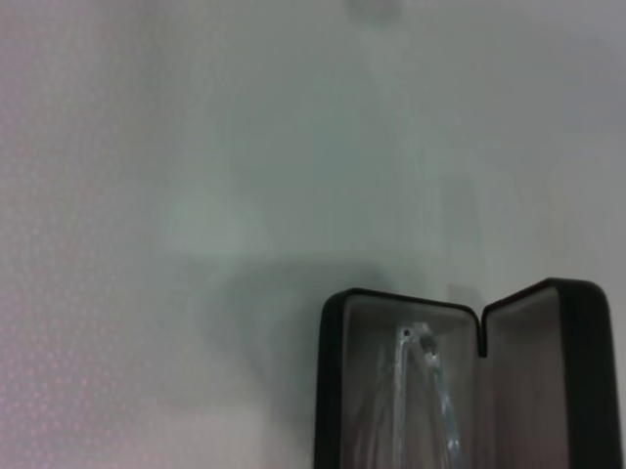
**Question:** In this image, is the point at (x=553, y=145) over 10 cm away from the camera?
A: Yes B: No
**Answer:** A

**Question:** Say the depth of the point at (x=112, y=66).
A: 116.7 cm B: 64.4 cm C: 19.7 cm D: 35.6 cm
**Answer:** C

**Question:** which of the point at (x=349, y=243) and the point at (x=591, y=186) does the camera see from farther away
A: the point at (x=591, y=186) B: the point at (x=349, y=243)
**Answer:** A

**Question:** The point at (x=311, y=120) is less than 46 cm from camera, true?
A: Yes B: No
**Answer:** A

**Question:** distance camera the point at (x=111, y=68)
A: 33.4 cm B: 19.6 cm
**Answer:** B

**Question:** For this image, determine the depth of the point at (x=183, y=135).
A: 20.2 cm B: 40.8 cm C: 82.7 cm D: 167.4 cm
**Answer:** A

